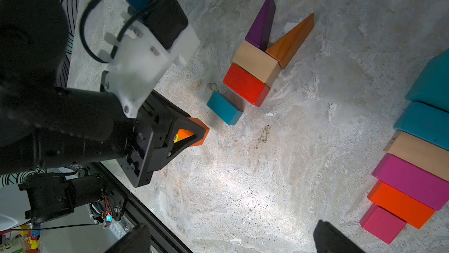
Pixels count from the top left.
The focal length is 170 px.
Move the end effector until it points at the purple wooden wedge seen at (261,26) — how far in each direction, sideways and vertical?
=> Roughly 41 mm right and 123 mm up.
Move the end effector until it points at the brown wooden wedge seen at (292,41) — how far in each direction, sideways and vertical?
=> Roughly 77 mm right and 105 mm up.
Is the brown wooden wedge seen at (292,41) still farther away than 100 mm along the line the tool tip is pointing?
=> yes
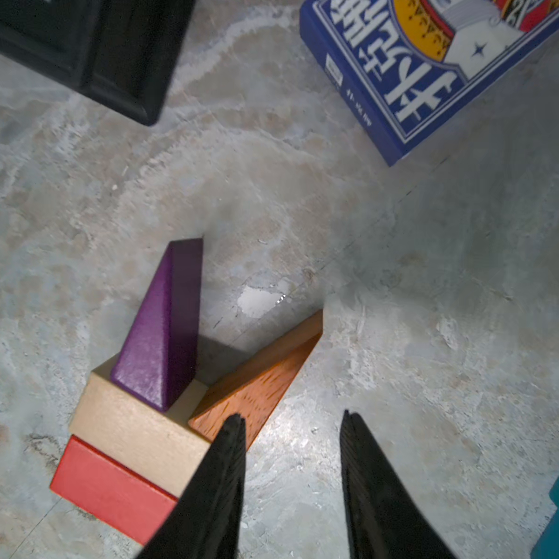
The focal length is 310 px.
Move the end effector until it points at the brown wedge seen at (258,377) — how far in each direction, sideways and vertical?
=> Roughly 12 mm left and 0 mm up.
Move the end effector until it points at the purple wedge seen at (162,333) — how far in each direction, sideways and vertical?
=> Roughly 50 mm left and 14 mm up.
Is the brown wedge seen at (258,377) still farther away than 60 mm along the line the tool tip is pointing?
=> no
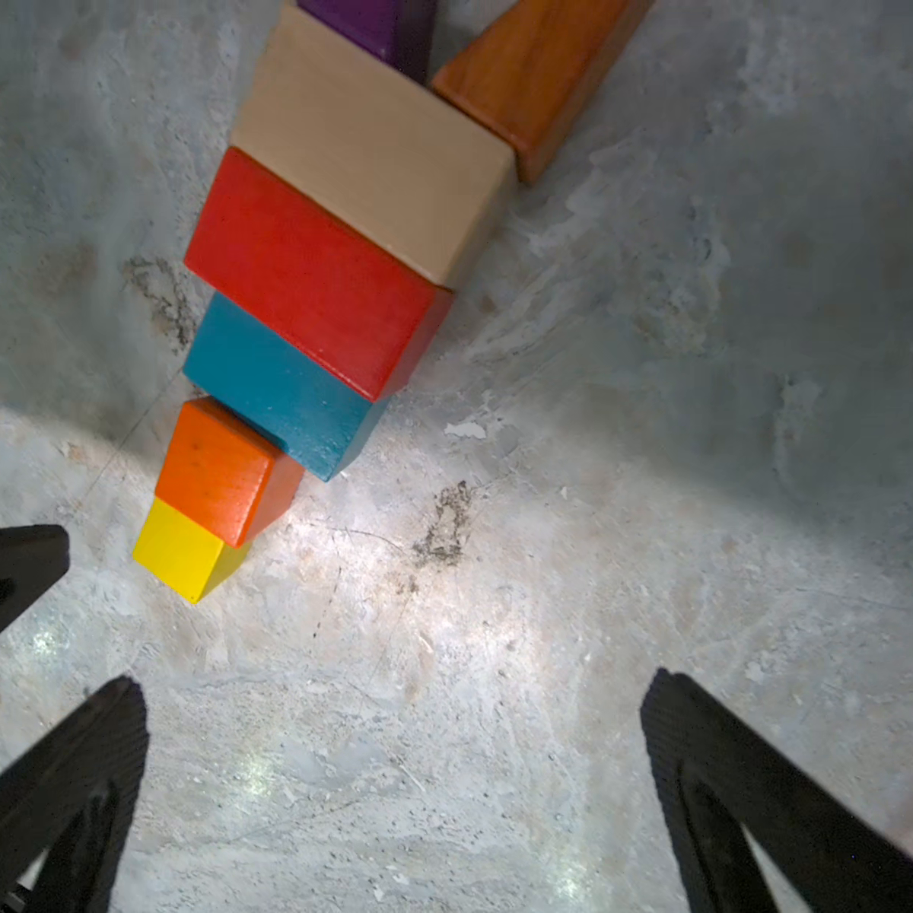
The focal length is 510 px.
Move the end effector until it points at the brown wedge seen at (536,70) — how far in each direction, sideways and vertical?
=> Roughly 29 mm right and 106 mm up.
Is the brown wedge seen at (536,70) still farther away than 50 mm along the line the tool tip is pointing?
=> yes
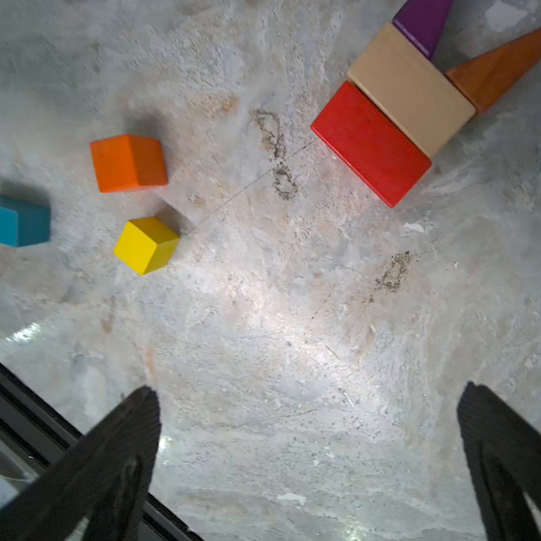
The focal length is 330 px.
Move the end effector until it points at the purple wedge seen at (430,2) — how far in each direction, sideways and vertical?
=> Roughly 59 mm right and 111 mm up.
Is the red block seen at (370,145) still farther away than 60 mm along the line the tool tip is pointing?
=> yes
